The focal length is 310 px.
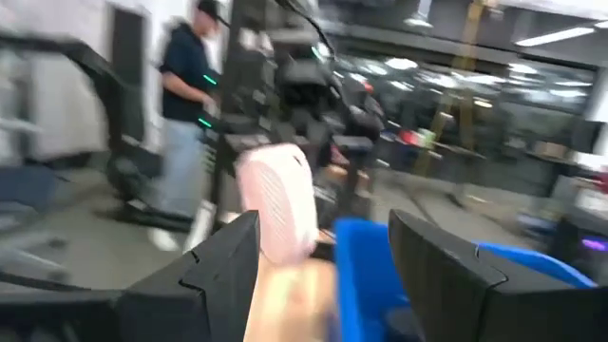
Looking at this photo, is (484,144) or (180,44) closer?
(180,44)

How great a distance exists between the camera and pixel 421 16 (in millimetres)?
4833

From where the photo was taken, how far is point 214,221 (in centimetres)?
84.9

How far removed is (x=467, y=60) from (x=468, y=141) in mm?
1292

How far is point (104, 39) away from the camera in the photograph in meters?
3.16

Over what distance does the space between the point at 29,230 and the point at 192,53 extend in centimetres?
184.0

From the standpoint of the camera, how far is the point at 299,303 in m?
0.66

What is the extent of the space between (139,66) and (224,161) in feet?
10.81

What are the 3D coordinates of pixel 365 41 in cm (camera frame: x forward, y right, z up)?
(507.1, 103.9, 211.0)

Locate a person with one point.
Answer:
[190, 114]

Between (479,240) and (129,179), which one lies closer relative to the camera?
(129,179)

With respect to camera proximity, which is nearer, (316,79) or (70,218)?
(316,79)

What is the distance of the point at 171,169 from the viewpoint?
101.32 inches

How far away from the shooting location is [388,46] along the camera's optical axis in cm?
503.2

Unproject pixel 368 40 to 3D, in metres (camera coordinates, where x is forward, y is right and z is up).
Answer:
(5.059, 1.083, 2.121)

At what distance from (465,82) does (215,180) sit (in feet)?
17.18

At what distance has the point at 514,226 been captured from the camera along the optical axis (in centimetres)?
402.2

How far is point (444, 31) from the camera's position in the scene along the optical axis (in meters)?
4.87
